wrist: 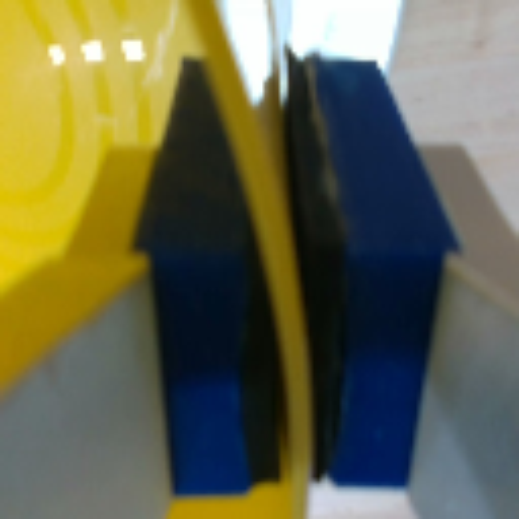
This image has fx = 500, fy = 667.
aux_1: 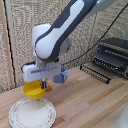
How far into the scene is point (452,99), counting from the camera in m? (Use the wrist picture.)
0.218 metres
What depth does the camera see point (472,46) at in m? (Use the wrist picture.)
0.208 metres
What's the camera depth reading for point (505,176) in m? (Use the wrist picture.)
0.237 metres
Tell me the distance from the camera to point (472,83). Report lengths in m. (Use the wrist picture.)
0.215 metres
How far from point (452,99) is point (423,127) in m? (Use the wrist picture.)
0.014 metres
